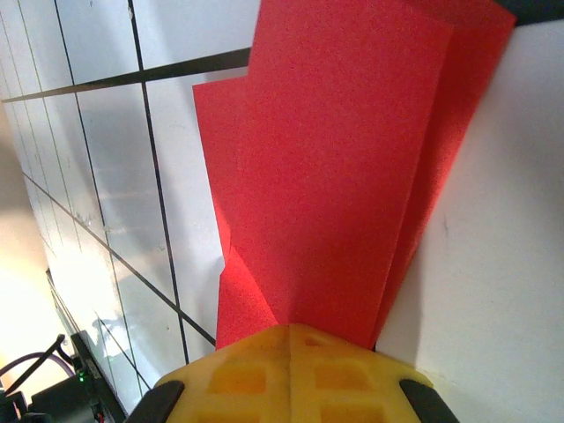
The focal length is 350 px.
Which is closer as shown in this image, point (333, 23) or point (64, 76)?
point (333, 23)

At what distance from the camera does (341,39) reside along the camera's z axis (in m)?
0.060

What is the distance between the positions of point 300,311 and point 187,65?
0.077 m

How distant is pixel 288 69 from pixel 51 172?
1.100 feet

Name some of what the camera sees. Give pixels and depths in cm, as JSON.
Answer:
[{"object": "paper", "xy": [344, 176], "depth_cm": 6.8}]

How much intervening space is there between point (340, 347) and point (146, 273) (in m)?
0.135

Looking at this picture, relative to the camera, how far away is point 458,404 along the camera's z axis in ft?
0.204

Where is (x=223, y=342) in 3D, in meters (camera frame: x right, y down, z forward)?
(-0.019, 0.042, 0.115)

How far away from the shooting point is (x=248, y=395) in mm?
61

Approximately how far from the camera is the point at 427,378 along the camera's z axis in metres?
0.065

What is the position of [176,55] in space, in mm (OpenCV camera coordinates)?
(-32, -48, 104)

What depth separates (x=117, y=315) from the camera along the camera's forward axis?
0.262 meters

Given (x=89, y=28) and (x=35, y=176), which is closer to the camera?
(x=89, y=28)

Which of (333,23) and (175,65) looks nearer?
(333,23)

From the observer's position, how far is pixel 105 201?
20.7cm

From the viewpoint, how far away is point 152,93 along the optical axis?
12.4 cm

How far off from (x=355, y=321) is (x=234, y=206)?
0.144 feet

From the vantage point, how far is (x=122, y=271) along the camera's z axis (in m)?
0.216
